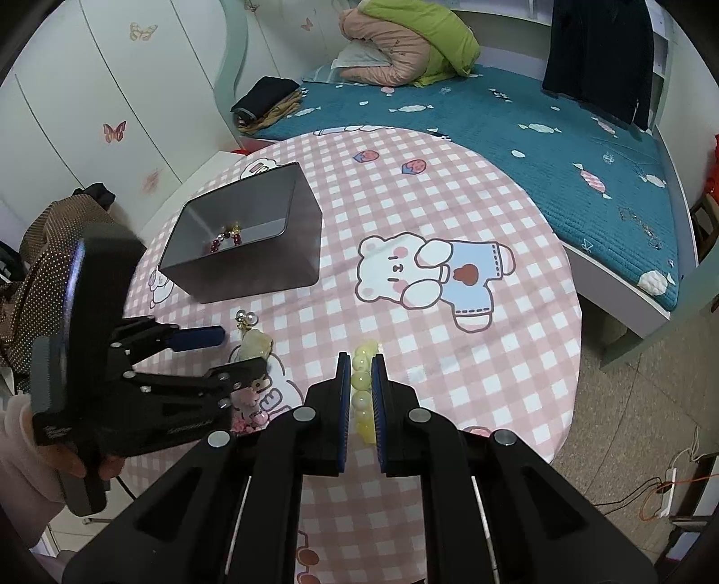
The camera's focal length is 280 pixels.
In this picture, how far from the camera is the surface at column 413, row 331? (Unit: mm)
199

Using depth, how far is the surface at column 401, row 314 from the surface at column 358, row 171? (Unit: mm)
189

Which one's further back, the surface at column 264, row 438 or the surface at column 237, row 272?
surface at column 237, row 272

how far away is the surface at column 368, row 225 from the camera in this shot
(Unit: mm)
258

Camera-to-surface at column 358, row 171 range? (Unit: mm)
305

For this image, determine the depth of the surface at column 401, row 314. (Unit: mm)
207

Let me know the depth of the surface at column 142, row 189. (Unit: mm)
967

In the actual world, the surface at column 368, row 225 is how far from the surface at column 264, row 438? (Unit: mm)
223

